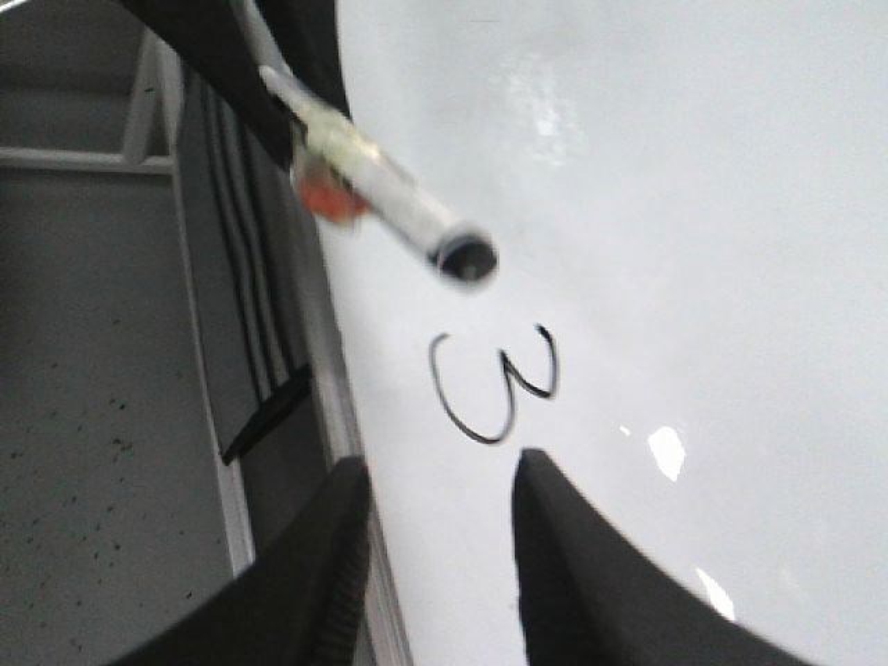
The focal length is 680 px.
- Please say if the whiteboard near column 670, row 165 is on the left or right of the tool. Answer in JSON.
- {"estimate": "right"}
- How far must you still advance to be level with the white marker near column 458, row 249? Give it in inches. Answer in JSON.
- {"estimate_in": 1.8}
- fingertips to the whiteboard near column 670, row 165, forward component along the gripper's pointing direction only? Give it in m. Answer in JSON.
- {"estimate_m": 0.222}
